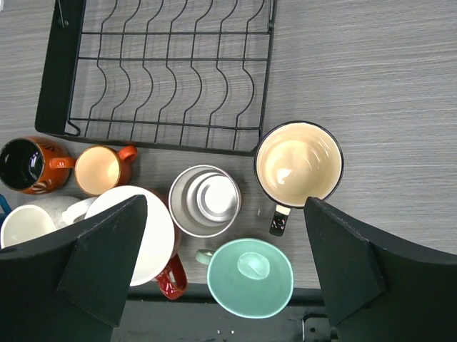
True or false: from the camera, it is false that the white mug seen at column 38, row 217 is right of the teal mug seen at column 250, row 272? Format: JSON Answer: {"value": "true"}
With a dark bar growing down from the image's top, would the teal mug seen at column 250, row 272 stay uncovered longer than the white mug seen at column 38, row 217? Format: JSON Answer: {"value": "yes"}
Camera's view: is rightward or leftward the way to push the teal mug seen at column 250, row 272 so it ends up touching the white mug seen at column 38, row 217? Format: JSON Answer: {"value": "leftward"}
